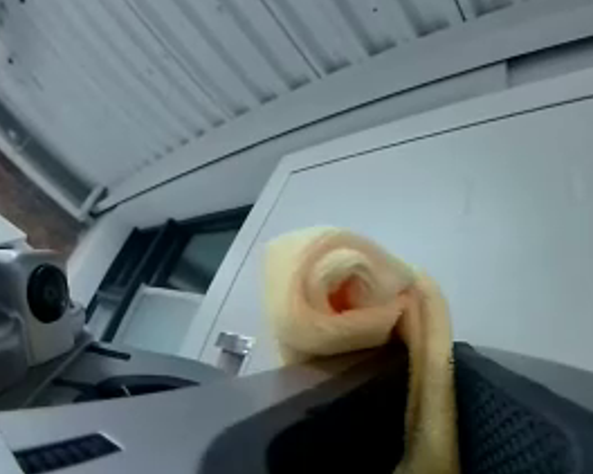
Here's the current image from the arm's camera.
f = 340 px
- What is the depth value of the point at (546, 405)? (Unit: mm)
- approx. 57 millimeters
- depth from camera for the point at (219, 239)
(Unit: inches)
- approx. 103.5 inches
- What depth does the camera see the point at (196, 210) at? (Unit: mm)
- approx. 2835 millimeters
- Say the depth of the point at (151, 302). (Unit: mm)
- approx. 2703 millimeters
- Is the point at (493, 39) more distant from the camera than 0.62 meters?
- yes
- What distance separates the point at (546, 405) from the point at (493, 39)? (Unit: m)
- approx. 1.185 meters
